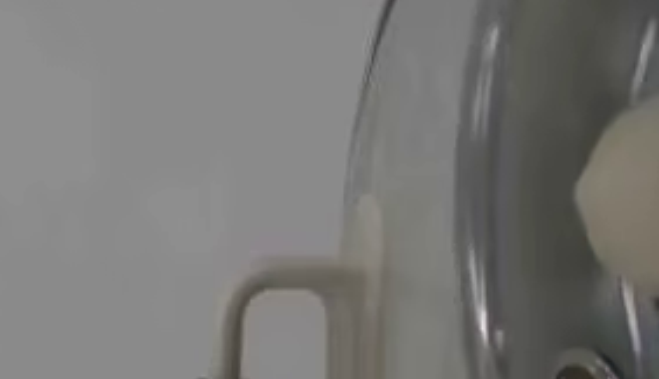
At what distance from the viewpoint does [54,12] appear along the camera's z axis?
0.49 m

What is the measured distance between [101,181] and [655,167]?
13.69 inches

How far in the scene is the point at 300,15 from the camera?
20.76 inches

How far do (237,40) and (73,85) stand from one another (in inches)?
4.49

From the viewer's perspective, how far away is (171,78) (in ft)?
1.68

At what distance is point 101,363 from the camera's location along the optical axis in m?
0.50

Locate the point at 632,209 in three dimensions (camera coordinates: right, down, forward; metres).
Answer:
(0.095, 0.007, 0.269)

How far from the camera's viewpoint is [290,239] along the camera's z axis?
0.53 metres

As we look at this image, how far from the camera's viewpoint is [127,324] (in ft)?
1.66

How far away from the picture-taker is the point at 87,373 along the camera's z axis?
0.50 metres

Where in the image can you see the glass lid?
[526,251]

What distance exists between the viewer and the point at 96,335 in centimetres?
50.3

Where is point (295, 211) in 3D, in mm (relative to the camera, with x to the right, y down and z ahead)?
(-25, 15, 531)
